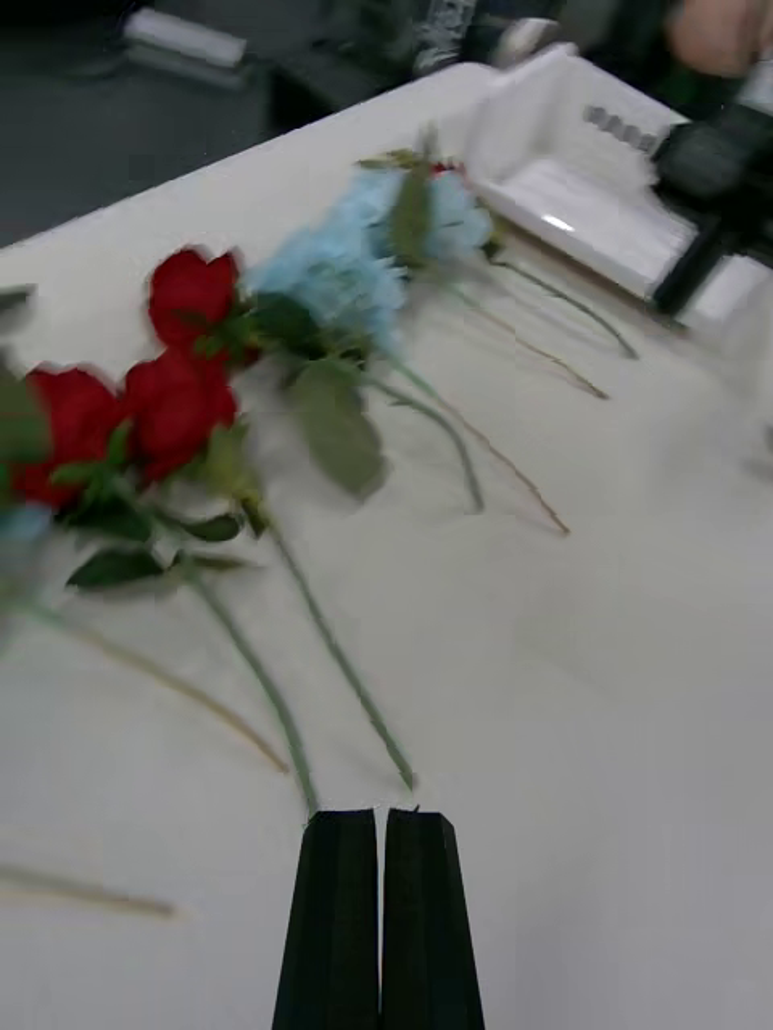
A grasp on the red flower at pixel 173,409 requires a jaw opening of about 2.5 in.
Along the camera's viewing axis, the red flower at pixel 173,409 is 14.7 in out.
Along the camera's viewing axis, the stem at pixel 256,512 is 14.3 in out.
